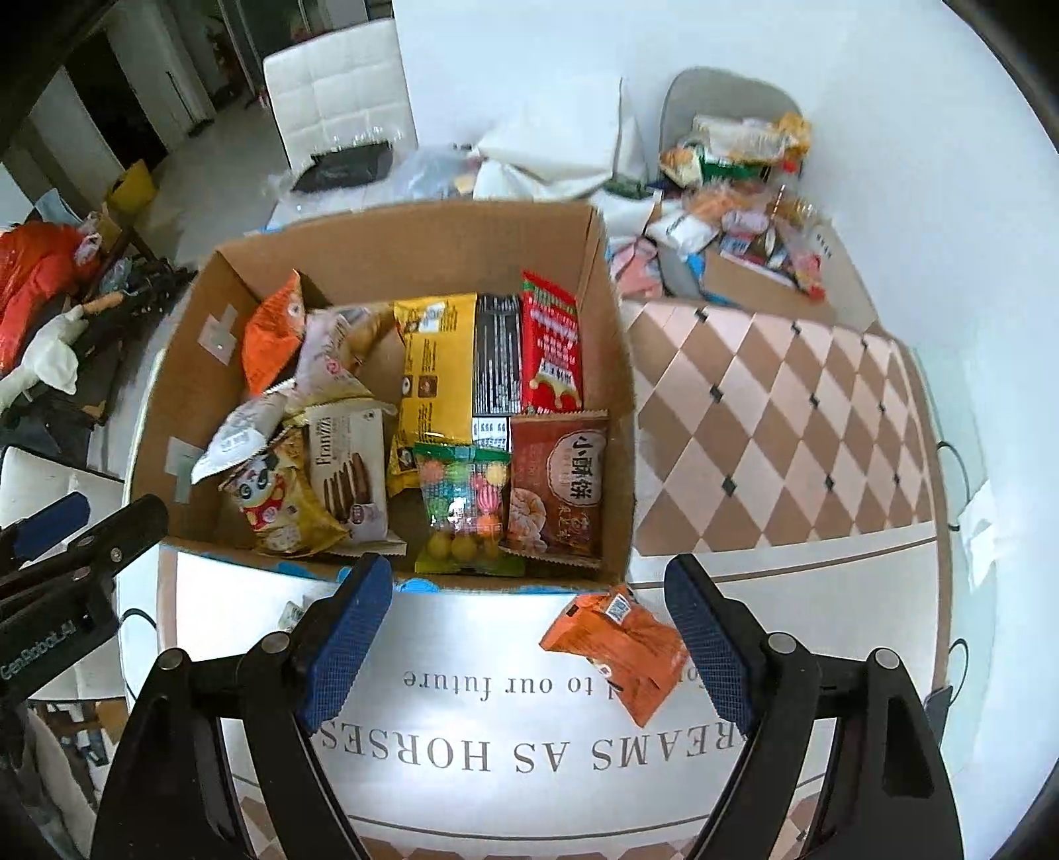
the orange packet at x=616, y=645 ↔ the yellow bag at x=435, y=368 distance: 22.5 cm
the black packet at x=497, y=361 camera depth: 28.3 cm
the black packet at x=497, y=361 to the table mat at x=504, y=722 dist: 26.1 cm
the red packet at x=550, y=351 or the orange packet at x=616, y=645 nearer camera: the orange packet
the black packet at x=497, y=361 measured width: 3.3 cm
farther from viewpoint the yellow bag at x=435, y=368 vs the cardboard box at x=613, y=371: the yellow bag
